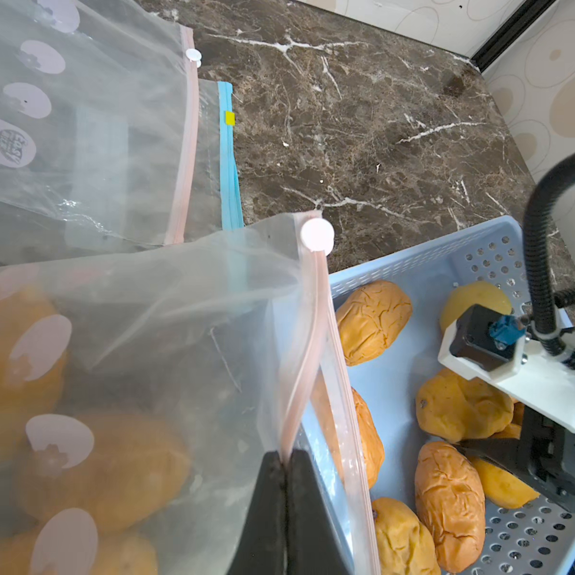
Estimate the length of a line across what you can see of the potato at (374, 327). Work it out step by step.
True size: about 5.2 cm
Edges: (347, 300), (391, 344)
Size in pixels = sqrt((391 - 347)^2 + (344 - 300)^2) = 62 px
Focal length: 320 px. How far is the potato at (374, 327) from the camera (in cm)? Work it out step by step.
Depth = focal length * true size / size in pixels = 320 * 5.2 / 62 = 26.8 cm
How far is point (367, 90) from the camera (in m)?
0.477
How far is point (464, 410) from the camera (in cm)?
28.2
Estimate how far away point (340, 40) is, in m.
0.489
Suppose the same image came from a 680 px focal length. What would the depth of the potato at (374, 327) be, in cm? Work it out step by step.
Depth = focal length * true size / size in pixels = 680 * 5.2 / 62 = 57.0 cm
